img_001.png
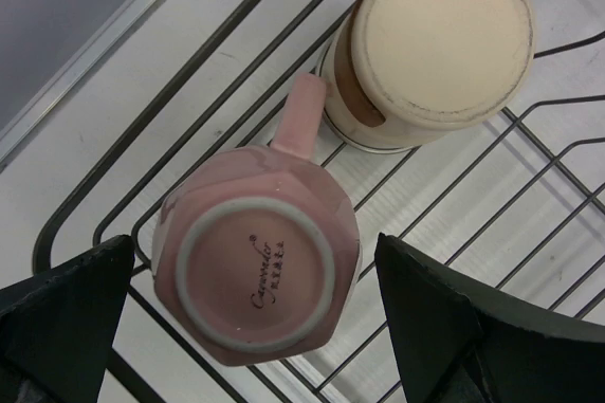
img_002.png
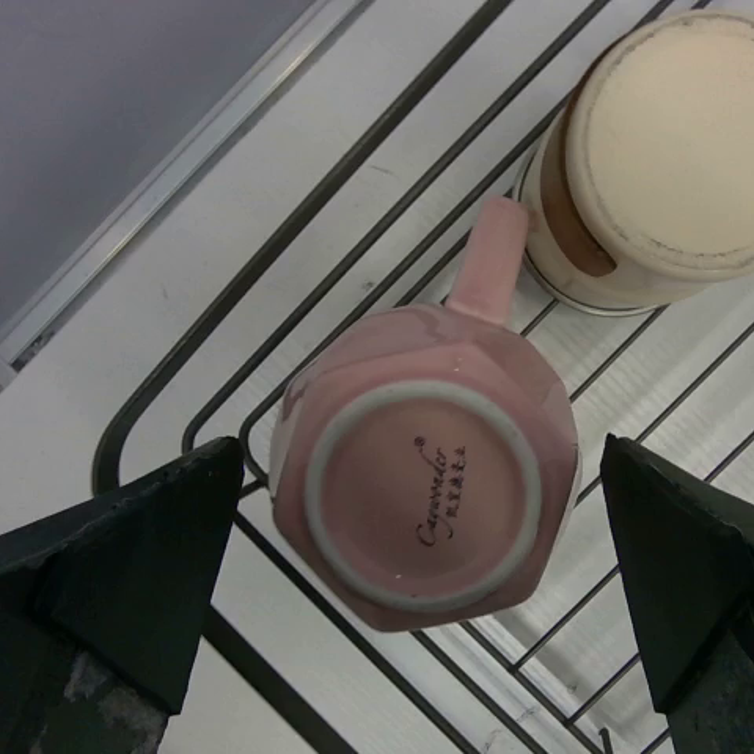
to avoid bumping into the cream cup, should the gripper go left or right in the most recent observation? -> Left.
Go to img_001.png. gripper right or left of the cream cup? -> Left.
